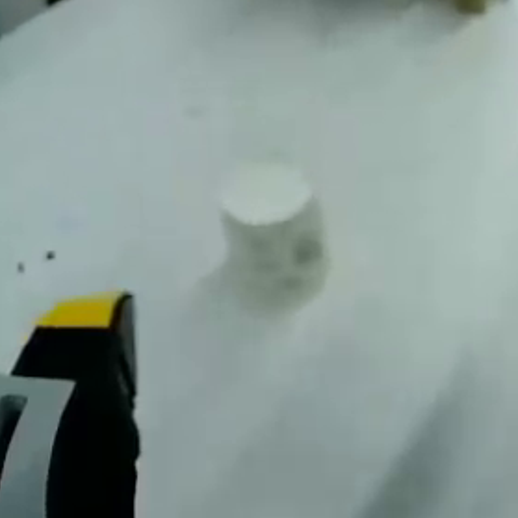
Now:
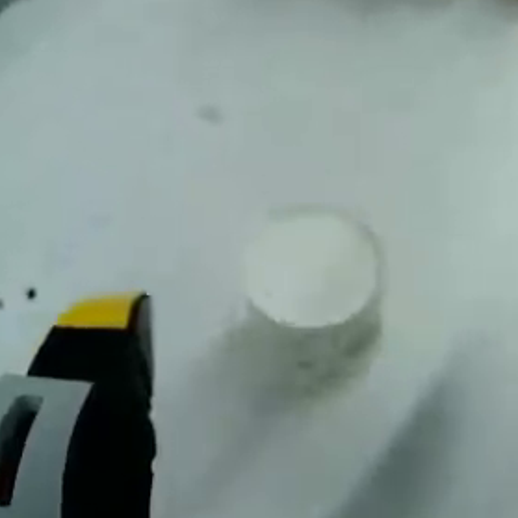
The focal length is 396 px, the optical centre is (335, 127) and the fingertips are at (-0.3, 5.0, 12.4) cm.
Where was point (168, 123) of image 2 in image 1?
[158, 127]
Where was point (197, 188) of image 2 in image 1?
[183, 177]
